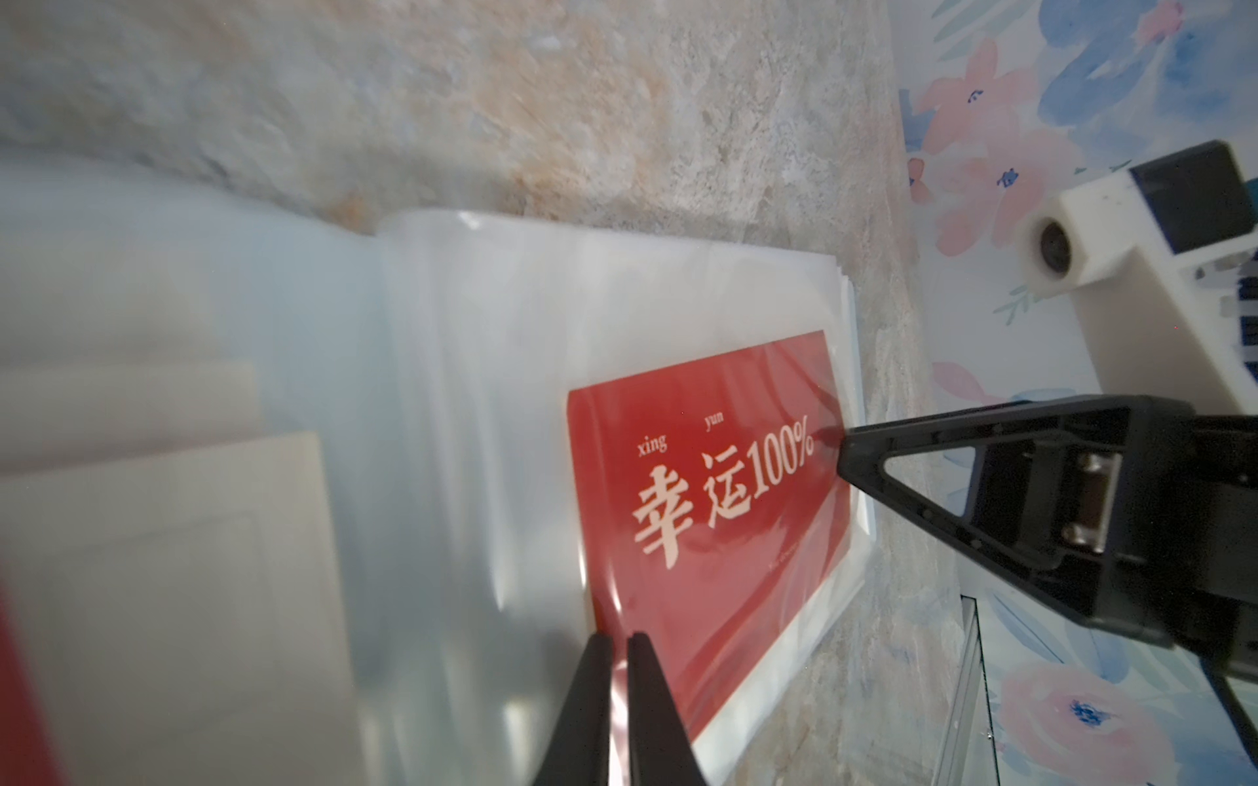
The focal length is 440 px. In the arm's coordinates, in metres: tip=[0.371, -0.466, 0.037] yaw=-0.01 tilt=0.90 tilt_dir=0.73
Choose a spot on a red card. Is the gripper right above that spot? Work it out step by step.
Red card: at (705, 443)
Where the gripper would land: (610, 643)
Offset right in the image ≈ 0.038 m
Offset up in the image ≈ 0.041 m
Image right, in the arm's axes = (cos(yaw), sin(yaw)) = (cos(-0.01), sin(-0.01)) = (1.000, -0.010)
Image up, in the arm's axes = (-sin(yaw), cos(yaw)) = (0.010, 1.000)
Move = offset right × image right + offset up × image up = 0.038 × (1.000, -0.010) + 0.041 × (0.010, 1.000) = (0.038, 0.041) m
New position = tip + move = (0.371, -0.466) + (0.038, 0.041) = (0.409, -0.425) m
Length of the move = √(0.038² + 0.041²) = 0.056 m
Lined up (within 0.02 m)? 0.056 ≥ 0.02, so no
